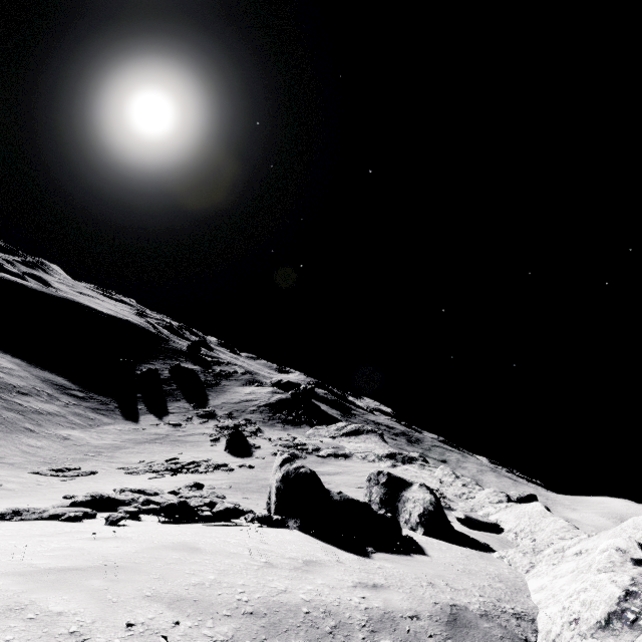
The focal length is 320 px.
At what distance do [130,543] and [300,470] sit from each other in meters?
4.27

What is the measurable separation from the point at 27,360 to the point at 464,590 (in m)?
57.8

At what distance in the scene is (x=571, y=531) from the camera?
8.54m

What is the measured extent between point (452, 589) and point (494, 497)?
16317 mm

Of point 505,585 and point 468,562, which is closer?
point 505,585

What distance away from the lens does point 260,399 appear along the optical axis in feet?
168

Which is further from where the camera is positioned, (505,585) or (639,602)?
(505,585)

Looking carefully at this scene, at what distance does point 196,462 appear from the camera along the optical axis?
81.1ft

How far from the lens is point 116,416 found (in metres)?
39.0

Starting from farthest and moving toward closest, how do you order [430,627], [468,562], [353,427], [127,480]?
[353,427], [127,480], [468,562], [430,627]

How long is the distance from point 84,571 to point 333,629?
277 cm

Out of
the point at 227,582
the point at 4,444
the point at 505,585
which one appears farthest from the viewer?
the point at 4,444

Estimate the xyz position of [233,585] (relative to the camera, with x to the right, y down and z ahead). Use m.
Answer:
(-1.00, 3.02, 3.67)

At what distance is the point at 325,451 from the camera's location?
103 feet

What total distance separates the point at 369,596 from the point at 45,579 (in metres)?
3.68

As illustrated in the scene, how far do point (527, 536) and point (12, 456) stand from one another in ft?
103

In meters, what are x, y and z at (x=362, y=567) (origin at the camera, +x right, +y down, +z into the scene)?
(0.73, 4.34, 5.66)

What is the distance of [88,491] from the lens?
1697cm

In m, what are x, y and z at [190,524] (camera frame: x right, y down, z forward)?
(-3.52, 5.46, 8.62)

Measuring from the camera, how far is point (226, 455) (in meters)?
29.1

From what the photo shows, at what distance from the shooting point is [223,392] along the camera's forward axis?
5422 centimetres

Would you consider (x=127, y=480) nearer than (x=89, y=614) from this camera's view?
No

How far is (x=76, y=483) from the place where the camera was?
19.4 metres
